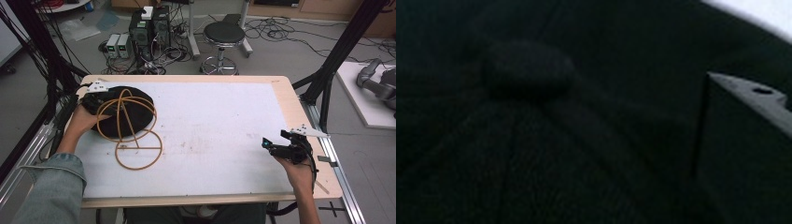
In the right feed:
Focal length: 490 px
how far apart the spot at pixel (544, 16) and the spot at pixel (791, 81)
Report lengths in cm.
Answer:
Roughly 10 centimeters.
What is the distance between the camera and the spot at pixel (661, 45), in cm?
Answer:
The camera is 21 centimeters from the spot at pixel (661, 45).
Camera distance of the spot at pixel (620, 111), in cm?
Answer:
Depth: 19 centimeters.
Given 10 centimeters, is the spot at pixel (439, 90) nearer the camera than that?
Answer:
no
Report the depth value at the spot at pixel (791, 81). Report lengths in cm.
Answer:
It's 20 centimeters away.
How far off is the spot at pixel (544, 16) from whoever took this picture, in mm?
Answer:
Around 212 millimeters.
